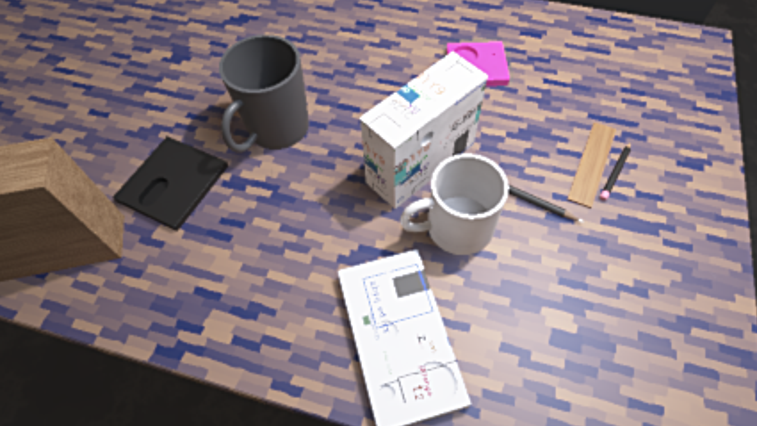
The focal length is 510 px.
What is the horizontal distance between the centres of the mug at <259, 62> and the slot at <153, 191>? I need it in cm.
18.3
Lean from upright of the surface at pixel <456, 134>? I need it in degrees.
0
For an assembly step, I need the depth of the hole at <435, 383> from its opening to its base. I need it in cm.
0.5
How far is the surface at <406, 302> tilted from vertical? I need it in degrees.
90
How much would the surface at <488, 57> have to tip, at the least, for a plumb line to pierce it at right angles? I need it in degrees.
0
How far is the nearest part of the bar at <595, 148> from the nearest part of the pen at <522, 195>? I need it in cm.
1.8
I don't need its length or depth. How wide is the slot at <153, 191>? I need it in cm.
2.5
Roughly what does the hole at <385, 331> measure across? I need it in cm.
2.5
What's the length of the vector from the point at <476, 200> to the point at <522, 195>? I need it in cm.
5.7
